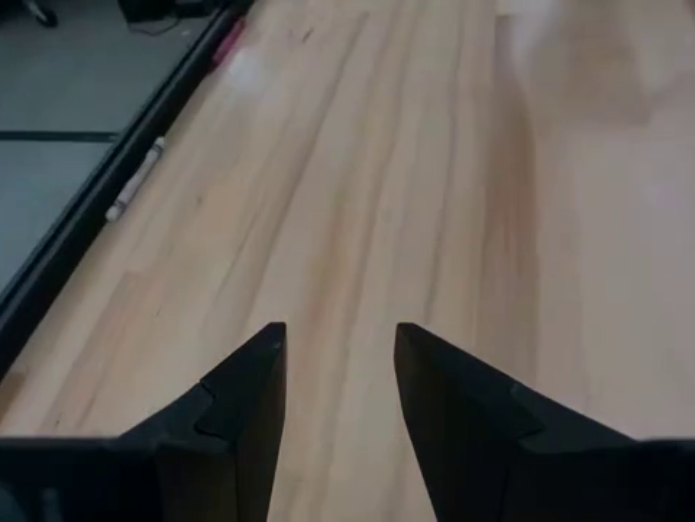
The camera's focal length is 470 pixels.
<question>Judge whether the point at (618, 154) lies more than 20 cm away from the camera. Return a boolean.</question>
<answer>true</answer>
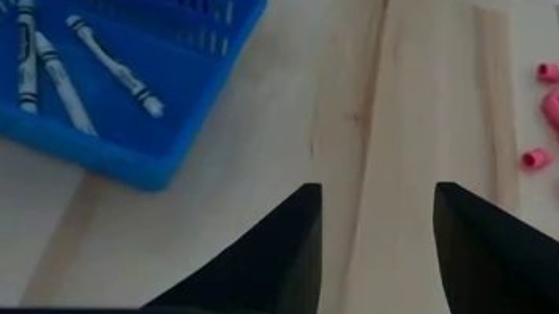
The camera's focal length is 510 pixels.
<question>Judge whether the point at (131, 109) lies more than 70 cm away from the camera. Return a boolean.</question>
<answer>false</answer>
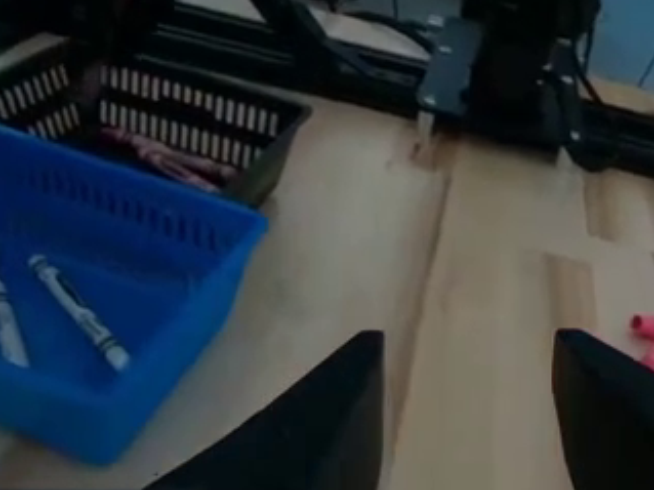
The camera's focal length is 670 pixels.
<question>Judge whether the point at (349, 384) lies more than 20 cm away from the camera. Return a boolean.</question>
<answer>false</answer>
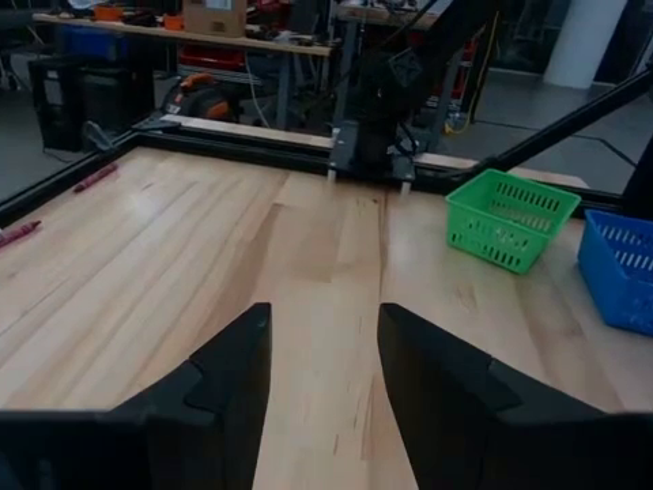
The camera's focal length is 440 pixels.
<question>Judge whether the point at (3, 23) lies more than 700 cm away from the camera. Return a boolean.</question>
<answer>false</answer>
